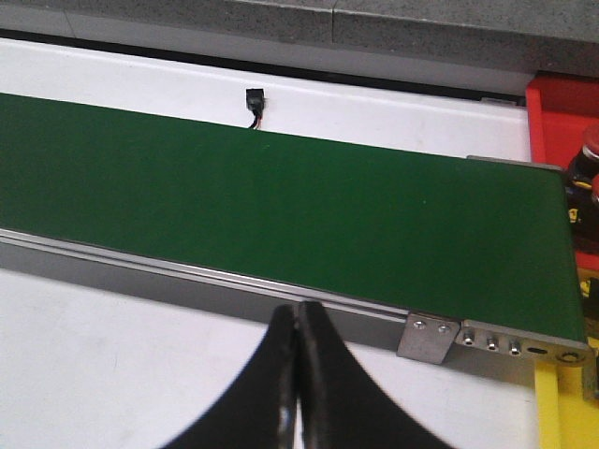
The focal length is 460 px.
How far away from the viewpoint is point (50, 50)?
64.1cm

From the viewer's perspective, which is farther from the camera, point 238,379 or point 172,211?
point 172,211

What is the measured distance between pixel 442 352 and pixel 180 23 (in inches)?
18.34

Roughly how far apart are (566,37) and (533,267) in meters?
0.26

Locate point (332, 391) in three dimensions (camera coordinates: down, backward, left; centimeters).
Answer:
(2.9, -7.4, -0.6)

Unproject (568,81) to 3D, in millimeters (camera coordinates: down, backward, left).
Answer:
(-137, -484, -283)

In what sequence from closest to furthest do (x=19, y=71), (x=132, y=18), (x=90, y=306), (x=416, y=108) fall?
(x=90, y=306) < (x=416, y=108) < (x=132, y=18) < (x=19, y=71)

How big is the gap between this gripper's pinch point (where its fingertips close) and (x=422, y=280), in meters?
0.22

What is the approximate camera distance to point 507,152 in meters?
0.48

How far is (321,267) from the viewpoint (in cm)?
32.5

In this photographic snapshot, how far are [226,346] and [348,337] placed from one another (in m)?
0.10

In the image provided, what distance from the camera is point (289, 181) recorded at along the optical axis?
1.229 ft

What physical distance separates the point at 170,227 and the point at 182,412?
0.13 meters

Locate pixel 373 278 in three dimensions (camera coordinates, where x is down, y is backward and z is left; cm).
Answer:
(4.4, -31.7, -5.3)

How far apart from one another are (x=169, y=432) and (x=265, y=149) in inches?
9.07

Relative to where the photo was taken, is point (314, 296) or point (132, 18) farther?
point (132, 18)

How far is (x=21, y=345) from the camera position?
372 millimetres

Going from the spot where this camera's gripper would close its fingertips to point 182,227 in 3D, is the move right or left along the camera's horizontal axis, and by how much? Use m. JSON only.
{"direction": "left", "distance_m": 0.090}

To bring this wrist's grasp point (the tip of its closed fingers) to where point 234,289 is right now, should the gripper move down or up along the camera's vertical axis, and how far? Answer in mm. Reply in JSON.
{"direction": "down", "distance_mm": 23}

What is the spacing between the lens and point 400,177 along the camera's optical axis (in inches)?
14.75

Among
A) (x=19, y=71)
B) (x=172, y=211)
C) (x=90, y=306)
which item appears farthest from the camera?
(x=19, y=71)

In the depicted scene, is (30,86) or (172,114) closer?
(172,114)

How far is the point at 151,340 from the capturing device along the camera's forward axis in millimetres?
369

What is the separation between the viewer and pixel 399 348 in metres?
0.34

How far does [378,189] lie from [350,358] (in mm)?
291

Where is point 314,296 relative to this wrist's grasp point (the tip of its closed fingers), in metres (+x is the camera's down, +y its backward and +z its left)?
(0.025, -0.199, -0.010)

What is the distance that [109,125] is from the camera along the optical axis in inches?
16.86
